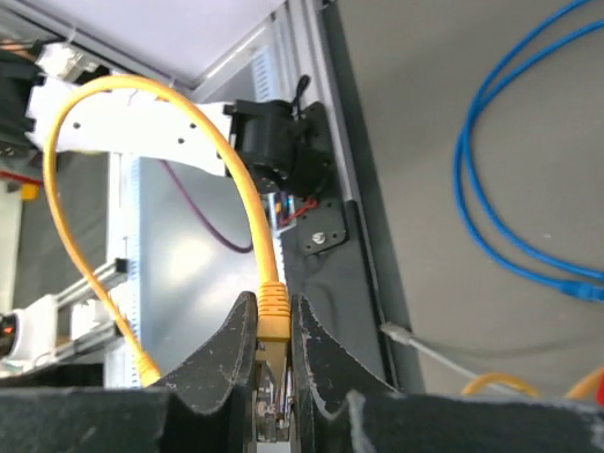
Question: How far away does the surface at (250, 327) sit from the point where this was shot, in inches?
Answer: It's roughly 4.3 in from the lens.

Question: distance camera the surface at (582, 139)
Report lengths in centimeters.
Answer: Roughly 38.7 cm from the viewpoint.

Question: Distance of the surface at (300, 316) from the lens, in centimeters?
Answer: Approximately 11.6 cm.

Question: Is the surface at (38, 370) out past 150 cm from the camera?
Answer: no

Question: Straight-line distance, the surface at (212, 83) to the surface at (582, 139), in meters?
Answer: Around 0.596 m, point to point.

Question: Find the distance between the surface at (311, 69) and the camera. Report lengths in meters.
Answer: Estimated at 0.625 m.

